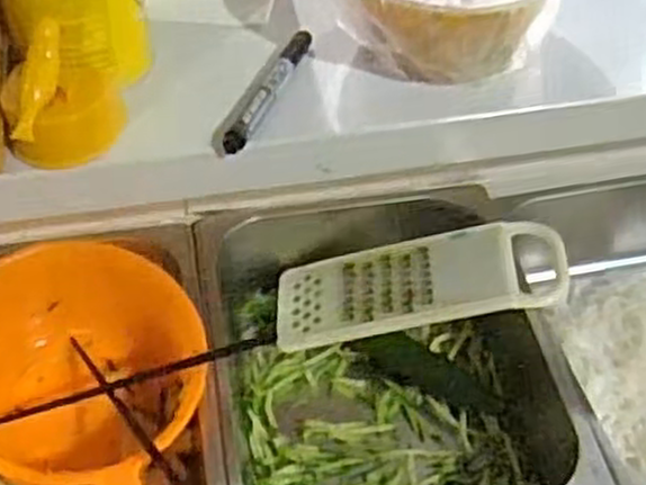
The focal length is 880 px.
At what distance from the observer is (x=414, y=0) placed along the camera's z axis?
0.594 meters

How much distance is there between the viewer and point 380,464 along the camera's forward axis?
710mm

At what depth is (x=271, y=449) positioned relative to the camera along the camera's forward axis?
70.8 cm

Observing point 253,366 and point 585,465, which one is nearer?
point 585,465

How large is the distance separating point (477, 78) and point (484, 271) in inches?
6.35

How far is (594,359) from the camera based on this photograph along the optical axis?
735 mm

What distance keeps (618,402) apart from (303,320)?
0.878 ft

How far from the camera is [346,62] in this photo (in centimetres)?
69.1

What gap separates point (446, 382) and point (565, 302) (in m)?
0.143

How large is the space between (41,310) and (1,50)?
0.200m

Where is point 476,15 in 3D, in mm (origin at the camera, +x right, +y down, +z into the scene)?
(104, -154, 599)

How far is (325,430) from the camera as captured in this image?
73.0cm

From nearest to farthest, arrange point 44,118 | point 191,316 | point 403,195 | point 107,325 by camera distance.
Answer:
point 44,118 < point 191,316 < point 107,325 < point 403,195

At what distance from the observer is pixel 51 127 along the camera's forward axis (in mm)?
592

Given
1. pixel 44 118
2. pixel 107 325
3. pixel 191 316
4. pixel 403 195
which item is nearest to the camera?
pixel 44 118

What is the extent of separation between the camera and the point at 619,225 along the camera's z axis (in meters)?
0.874

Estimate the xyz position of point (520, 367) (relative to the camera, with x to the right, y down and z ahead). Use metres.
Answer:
(0.168, 0.106, 0.750)

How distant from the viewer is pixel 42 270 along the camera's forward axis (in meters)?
0.672

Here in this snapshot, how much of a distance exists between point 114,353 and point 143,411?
0.066m

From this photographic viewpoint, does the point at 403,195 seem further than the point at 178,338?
Yes

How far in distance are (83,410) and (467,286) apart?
1.058ft

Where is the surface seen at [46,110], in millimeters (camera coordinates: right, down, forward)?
(-185, -88, 586)
